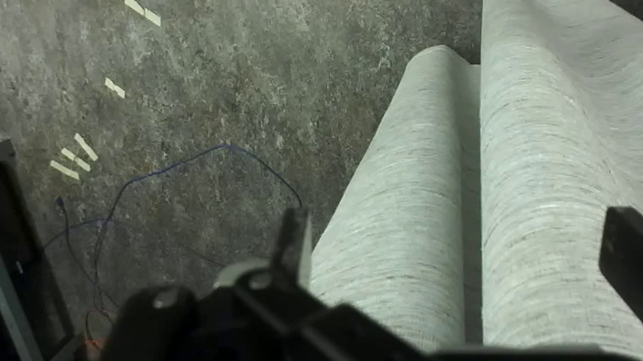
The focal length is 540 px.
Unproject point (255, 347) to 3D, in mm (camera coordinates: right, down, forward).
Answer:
(-14, 36, 118)

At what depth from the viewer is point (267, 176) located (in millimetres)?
1829

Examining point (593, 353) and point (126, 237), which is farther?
point (126, 237)

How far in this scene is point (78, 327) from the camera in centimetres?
242.5

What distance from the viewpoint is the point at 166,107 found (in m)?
1.843

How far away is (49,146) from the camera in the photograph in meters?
2.072

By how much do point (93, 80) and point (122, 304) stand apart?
94.1cm

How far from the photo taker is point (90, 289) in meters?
2.312

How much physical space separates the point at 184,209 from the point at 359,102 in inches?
31.14

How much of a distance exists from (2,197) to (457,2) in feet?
6.113

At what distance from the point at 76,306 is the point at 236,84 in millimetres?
1309

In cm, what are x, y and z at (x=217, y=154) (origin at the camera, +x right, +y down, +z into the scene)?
(-35.0, -8.9, 185.5)

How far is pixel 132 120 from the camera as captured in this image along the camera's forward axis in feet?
6.253

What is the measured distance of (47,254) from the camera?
7.570ft

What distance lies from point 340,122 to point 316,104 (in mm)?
93

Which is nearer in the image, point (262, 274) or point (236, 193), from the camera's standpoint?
point (262, 274)

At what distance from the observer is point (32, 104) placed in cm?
201.4

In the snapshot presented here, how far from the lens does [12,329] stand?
2.178 meters

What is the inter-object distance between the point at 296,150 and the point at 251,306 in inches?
64.95

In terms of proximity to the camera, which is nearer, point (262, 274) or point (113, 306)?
point (262, 274)

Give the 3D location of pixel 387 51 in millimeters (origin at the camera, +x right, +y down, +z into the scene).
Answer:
(189, -371, 1529)
